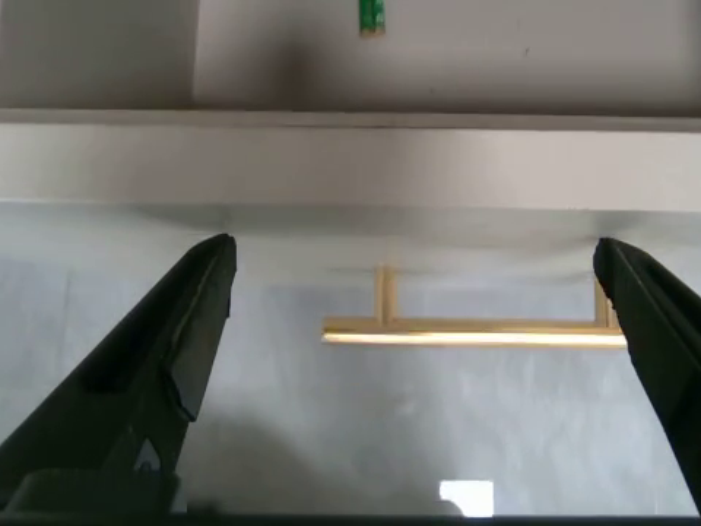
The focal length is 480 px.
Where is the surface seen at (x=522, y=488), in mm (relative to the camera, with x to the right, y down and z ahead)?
(95, 124, 256)

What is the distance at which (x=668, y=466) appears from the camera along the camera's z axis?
252 millimetres

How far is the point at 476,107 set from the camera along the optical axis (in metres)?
0.25

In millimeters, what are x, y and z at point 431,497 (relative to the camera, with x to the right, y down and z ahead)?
(45, 129, 259)

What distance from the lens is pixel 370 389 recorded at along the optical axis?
267 millimetres

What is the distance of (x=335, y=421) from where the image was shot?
0.875 feet

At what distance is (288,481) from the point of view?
0.877 ft

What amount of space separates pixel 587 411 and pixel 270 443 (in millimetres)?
178

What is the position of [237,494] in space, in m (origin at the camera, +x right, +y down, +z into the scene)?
(-0.063, 0.129, 0.271)

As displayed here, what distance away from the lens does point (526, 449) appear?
10.17 inches

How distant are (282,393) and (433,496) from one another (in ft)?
0.33

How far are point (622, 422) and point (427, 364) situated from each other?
114mm

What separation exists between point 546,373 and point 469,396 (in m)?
0.05

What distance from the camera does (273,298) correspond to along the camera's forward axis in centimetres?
27.6

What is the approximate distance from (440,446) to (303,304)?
0.359 ft

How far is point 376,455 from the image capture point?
0.863 ft

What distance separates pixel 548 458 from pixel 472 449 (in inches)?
1.67

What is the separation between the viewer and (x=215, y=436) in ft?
0.89
